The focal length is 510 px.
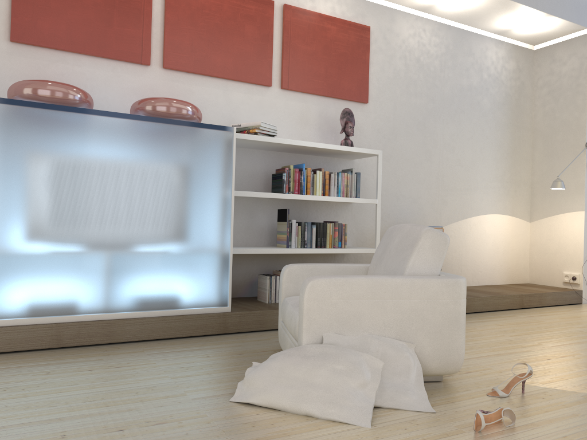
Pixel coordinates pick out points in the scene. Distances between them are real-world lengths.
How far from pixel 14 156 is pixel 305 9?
3.00m

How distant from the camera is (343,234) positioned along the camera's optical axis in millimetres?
4667

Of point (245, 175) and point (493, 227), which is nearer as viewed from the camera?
point (245, 175)

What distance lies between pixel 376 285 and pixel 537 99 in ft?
16.8

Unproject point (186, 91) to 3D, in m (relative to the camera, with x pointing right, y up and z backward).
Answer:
(-0.92, 1.10, -4.34)

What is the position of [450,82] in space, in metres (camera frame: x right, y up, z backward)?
(1.81, 1.58, -5.86)

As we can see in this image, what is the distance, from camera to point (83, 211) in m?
3.32

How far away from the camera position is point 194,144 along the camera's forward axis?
12.1ft

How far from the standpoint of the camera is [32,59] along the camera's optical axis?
378 centimetres

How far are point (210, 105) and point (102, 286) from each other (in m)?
1.88

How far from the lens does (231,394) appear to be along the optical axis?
2.47 m

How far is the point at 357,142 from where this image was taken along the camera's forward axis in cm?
523

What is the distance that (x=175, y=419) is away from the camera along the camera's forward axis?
2.15m

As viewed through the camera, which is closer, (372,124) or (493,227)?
(372,124)

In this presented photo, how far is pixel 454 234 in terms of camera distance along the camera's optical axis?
19.4 feet

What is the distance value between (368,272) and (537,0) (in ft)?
13.4

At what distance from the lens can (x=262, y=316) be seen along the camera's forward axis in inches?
154

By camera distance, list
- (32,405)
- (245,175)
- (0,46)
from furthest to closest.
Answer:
(245,175) > (0,46) > (32,405)

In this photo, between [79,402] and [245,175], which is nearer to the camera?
[79,402]

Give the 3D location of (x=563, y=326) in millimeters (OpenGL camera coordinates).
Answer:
(2398, -944, -4511)

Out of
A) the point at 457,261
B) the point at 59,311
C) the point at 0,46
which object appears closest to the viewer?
the point at 59,311

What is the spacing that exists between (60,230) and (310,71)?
277 cm

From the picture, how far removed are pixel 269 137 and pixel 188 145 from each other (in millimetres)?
808
